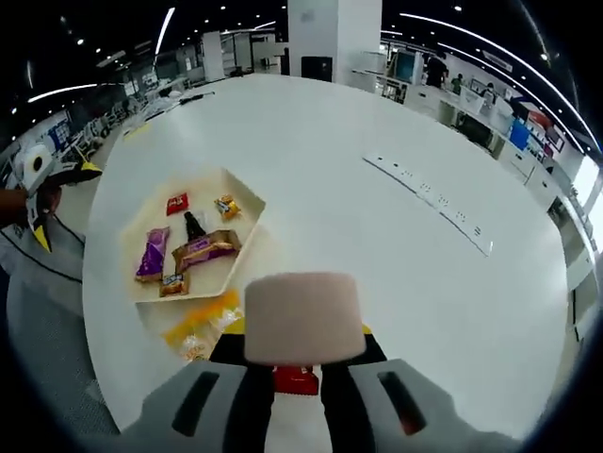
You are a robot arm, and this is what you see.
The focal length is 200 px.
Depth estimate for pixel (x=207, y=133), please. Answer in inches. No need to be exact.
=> About 18 in.
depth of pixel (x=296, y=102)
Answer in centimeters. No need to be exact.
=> Around 61 cm.
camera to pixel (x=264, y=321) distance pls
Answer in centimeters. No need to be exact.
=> About 6 cm from the camera.
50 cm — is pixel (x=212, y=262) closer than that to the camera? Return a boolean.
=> true
